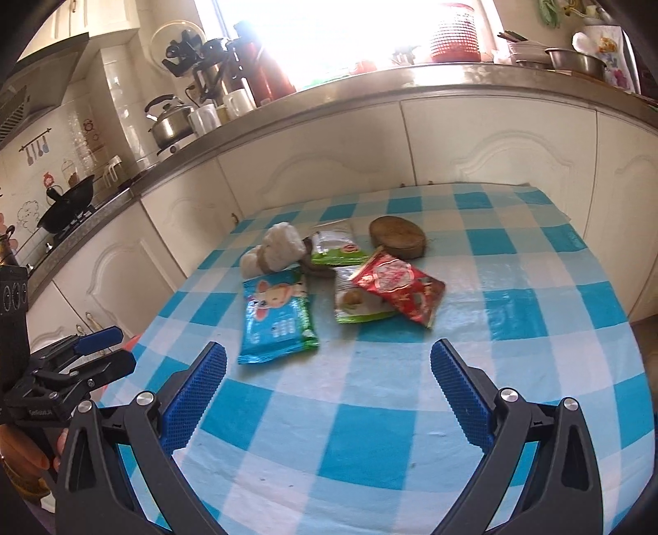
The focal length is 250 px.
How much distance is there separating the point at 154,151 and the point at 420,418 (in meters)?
1.355

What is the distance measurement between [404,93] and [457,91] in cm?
8.8

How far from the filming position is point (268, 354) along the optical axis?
209 mm

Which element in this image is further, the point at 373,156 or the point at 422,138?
the point at 373,156

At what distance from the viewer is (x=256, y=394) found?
0.186 meters

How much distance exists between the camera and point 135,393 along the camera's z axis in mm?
208

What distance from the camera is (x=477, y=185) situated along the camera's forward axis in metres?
0.367

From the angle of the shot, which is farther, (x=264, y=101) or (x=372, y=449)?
(x=264, y=101)

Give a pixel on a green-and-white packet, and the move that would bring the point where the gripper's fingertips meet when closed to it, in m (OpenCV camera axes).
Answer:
(355, 299), offset (0.020, -0.013, 0.093)

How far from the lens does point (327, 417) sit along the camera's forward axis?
0.517 ft

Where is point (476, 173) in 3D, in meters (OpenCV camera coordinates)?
(0.257, -0.176, 0.370)

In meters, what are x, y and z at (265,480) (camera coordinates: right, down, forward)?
(-0.045, 0.140, 0.125)

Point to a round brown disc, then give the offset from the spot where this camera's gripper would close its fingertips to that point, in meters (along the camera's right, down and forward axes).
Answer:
[397,237], offset (0.075, -0.077, 0.150)

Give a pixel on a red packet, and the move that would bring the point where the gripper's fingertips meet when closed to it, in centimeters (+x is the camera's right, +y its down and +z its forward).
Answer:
[397,288], offset (5.4, -2.4, 7.7)

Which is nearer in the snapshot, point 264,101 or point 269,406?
point 269,406

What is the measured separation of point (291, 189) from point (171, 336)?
0.364m

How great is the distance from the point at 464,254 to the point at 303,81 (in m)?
0.915

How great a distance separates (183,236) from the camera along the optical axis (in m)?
0.704

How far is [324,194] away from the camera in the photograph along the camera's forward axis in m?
0.490

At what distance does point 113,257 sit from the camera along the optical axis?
1.884 feet
